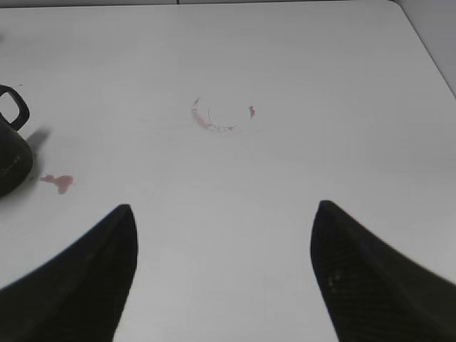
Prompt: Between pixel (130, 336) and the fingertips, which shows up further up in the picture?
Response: the fingertips

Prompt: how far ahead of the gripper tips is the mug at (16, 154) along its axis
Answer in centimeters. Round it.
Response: 25 cm

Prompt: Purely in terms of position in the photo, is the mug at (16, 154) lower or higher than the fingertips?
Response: higher

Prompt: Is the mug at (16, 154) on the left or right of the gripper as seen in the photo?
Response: left

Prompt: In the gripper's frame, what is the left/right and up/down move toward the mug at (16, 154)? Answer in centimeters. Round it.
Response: left by 22 cm, down by 8 cm

